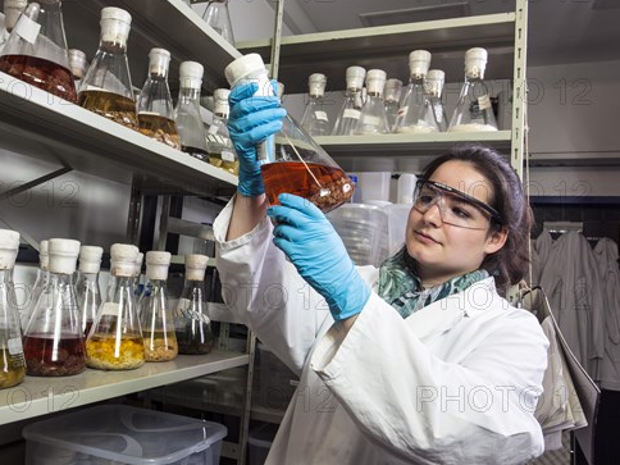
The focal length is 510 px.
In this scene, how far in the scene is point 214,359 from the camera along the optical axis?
127 centimetres

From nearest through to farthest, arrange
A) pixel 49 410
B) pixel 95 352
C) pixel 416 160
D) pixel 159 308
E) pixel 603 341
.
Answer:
1. pixel 49 410
2. pixel 95 352
3. pixel 159 308
4. pixel 416 160
5. pixel 603 341

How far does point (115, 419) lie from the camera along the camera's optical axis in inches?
49.9

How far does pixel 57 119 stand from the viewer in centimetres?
86

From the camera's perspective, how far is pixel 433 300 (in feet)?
3.51

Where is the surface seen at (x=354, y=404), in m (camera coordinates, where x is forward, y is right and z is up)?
(0.72, 0.06, -0.24)

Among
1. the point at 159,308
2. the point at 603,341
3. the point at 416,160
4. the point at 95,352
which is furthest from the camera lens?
the point at 603,341

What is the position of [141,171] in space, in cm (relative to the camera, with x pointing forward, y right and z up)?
(134, -45, 16)

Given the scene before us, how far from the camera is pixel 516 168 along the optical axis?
1.38m

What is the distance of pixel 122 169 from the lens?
1.32 m

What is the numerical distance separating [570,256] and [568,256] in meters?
0.01

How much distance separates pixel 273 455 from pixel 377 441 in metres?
0.39

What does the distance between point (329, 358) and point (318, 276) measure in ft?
0.42

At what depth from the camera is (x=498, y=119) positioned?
9.47ft

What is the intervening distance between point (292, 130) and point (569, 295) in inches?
119

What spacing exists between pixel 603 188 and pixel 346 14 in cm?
209

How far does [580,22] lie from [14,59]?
124 inches

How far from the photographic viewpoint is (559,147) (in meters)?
3.55

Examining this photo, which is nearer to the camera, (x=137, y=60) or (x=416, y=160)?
(x=137, y=60)

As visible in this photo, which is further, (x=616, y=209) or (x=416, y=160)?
(x=616, y=209)

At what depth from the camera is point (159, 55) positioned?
3.63ft

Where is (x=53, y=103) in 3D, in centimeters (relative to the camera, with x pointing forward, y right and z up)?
(77, -40, 20)

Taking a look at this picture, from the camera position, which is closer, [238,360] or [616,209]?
[238,360]
